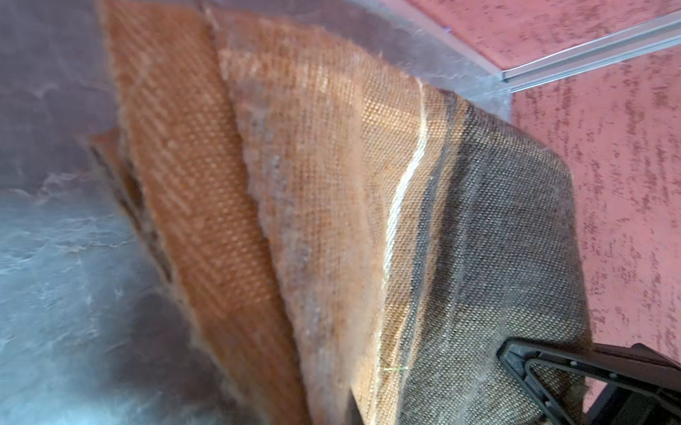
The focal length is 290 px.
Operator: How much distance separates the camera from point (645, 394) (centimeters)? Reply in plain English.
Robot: Looking through the camera, point (645, 394) is about 15.6 cm away.
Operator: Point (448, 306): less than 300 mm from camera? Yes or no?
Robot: yes
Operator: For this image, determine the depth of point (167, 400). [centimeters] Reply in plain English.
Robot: Point (167, 400) has a depth from the camera of 15.4 cm.
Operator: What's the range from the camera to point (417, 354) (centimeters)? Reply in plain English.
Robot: The camera sees point (417, 354) at a depth of 16.2 cm.
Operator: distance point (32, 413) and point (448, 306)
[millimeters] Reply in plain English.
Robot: The straight-line distance between point (32, 413) and point (448, 306) is 207 mm.
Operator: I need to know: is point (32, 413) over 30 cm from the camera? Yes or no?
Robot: no
